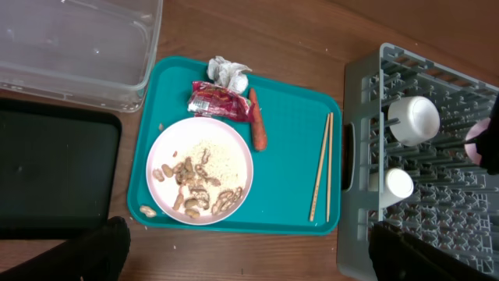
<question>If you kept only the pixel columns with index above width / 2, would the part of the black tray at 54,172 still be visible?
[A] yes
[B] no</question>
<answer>B</answer>
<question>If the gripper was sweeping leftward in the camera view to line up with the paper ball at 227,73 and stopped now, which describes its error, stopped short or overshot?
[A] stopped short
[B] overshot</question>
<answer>A</answer>
